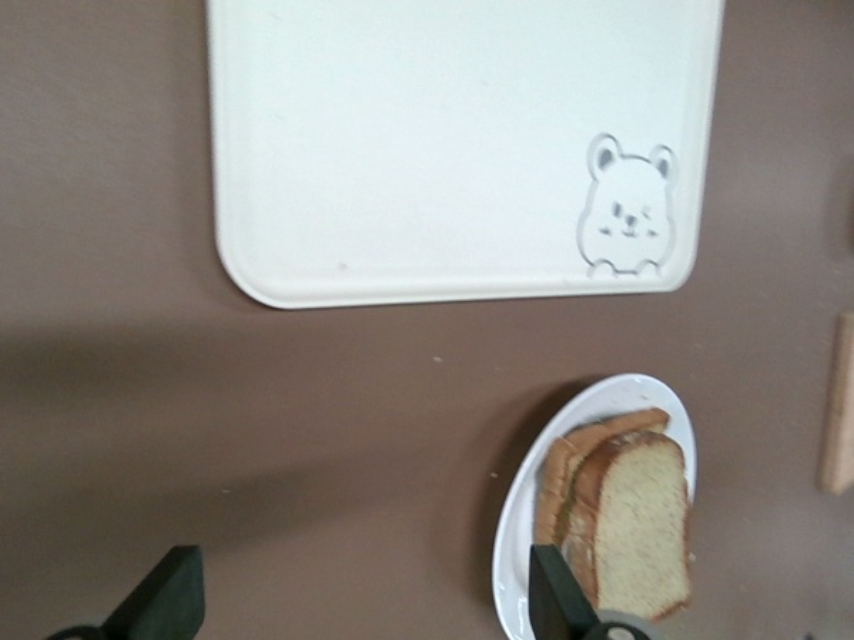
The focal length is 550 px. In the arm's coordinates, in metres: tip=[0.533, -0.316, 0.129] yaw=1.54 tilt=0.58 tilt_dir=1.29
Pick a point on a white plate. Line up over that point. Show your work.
White plate: at (620, 392)
Spot straight below the gripper: (234, 423)
Gap right in the image ≈ 0.261 m
Gap up in the image ≈ -0.024 m, ignoring height (the point only appears above the landing spot because of the viewpoint)
Image right, in the arm's axes = (cos(yaw), sin(yaw)) = (cos(1.54), sin(1.54)) = (0.031, 1.000)
Image up, in the arm's axes = (-sin(yaw), cos(yaw)) = (-1.000, 0.031)
Move = gap right × image right + gap up × image up = 0.261 × (0.031, 1.000) + (-0.024) × (-1.000, 0.031) = (0.032, 0.260) m
Target = tip + move = (0.533, -0.316) + (0.032, 0.260) = (0.565, -0.056) m
Distance to move = √(0.032² + 0.260²) = 0.262 m
Already lined up (within 0.02 m)? 0.262 ≥ 0.02, so no
